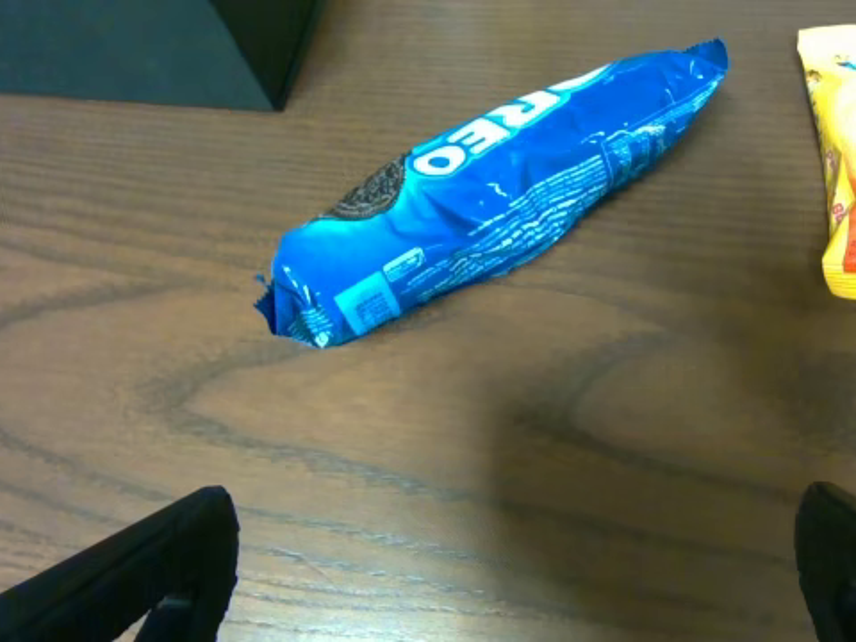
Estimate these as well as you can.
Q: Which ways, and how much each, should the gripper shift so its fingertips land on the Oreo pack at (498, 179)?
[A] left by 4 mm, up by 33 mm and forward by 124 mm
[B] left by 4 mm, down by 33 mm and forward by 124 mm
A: [A]
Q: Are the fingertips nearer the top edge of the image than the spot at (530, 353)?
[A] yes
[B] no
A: [B]
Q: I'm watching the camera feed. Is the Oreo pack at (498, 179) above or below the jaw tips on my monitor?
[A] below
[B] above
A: [B]
